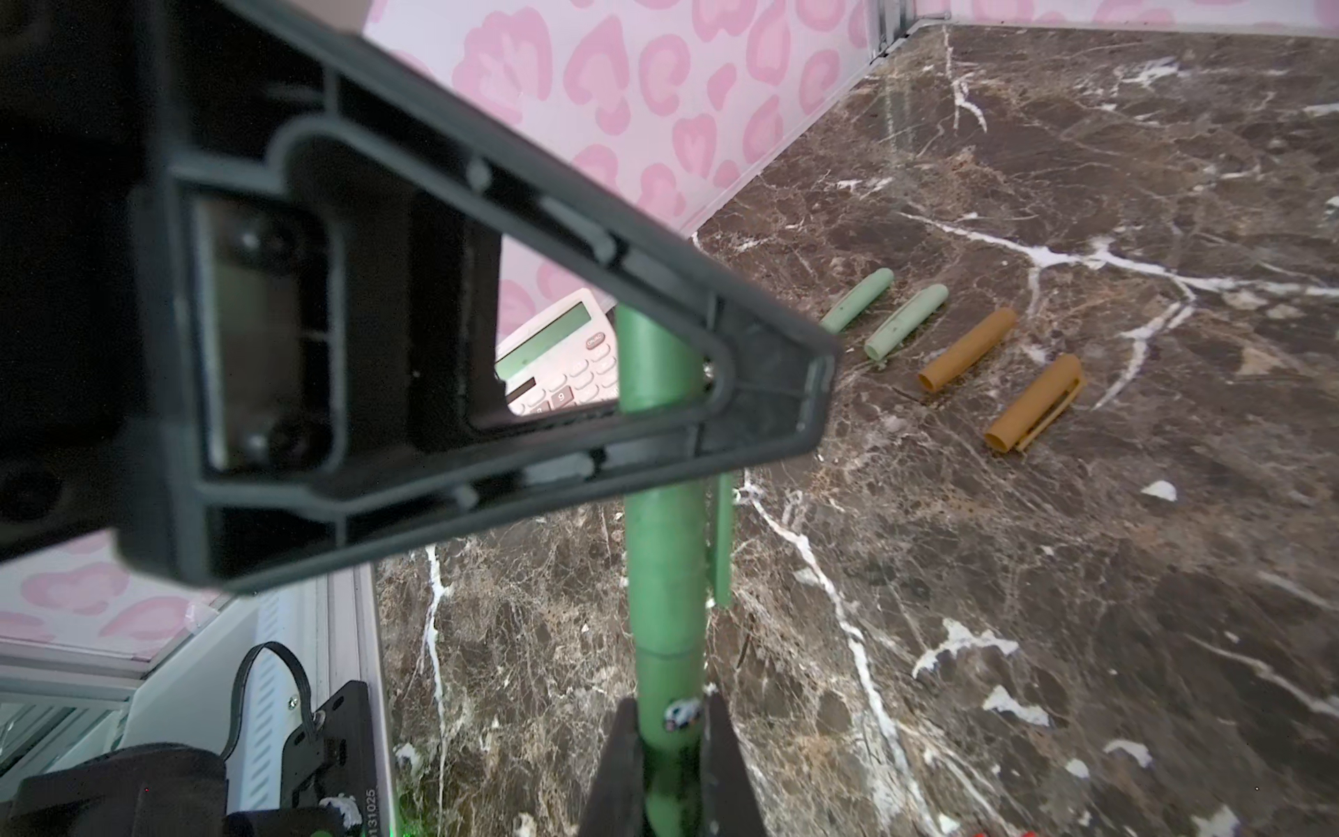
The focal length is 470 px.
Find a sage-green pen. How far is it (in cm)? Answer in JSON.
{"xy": [927, 300], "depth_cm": 29.0}
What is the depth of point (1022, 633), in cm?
20.2
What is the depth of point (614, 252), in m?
0.06
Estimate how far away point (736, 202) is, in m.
0.44
